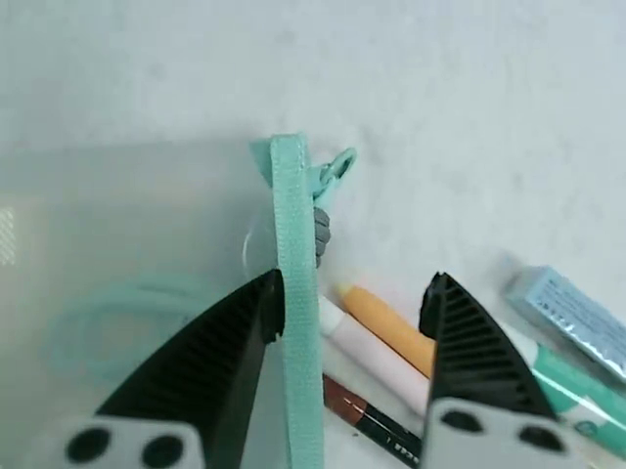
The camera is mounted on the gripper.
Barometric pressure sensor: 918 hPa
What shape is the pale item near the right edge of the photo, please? It is a rectangular block.
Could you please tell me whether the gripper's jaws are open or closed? The gripper's jaws are open.
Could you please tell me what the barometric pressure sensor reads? 918 hPa
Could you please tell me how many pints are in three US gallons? There are 24 US pints in three US gallons.
What's the depth of the pens at 381,323 in this frame, in inches? Digits only. 6.9
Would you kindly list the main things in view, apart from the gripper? Teal strap, pens or markers, translucent container, small pale blue block
